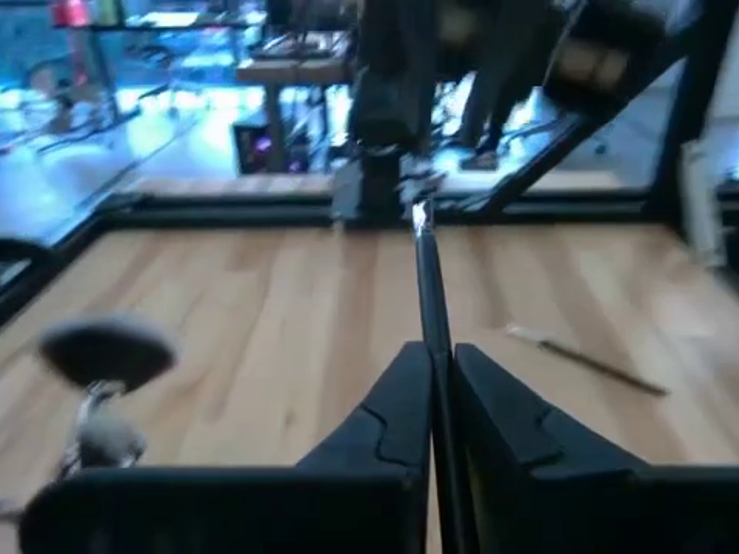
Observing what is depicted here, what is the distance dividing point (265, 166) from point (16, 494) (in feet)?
7.362

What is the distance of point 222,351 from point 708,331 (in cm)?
44.5

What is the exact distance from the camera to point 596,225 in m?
0.629

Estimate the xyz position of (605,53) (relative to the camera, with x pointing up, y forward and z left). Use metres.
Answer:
(0.101, 0.220, -0.107)

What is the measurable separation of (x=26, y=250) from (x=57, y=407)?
24.7cm

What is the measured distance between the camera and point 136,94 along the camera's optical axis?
4.243 metres

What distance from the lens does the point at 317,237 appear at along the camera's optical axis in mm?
632

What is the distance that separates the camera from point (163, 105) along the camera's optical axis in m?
4.308

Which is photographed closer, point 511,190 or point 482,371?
point 482,371

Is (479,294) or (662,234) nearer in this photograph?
(479,294)

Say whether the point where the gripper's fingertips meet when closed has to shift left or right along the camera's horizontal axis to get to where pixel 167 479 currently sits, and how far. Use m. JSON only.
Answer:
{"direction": "left", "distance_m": 0.031}

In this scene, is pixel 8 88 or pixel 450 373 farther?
pixel 8 88

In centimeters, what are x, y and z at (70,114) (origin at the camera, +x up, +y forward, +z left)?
(125.6, 397.6, 231.2)

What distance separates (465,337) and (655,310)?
194mm

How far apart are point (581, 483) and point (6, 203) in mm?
3661

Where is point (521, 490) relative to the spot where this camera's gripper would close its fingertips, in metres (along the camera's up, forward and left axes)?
(-0.006, -0.049, -0.002)

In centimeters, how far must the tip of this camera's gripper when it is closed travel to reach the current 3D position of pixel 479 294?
41.3

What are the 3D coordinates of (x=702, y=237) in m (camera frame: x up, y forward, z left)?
(0.045, 0.549, -0.383)

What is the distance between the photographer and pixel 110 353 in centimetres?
27.1

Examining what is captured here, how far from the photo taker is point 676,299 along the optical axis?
0.485 m

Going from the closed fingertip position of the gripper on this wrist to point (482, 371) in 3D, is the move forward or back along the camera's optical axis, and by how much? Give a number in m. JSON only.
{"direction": "back", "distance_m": 0.020}

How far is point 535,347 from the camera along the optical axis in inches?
17.08

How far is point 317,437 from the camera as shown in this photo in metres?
0.363

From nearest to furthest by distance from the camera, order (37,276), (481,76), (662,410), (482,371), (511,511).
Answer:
1. (511,511)
2. (482,371)
3. (481,76)
4. (662,410)
5. (37,276)

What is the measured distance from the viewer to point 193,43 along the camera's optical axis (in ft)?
13.209

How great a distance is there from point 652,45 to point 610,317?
30.8 cm

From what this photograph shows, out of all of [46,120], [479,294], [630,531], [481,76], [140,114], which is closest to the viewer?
[630,531]
